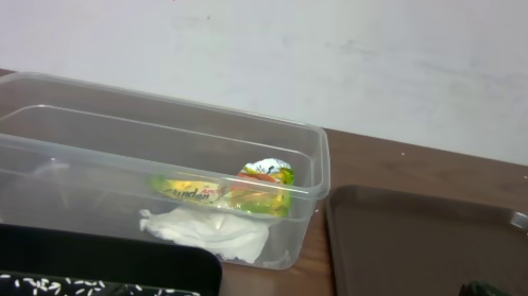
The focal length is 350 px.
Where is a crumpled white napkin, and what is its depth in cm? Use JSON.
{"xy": [211, 230], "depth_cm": 29.0}
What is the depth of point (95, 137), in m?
0.377
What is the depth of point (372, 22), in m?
0.527
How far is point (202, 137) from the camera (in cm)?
37.4
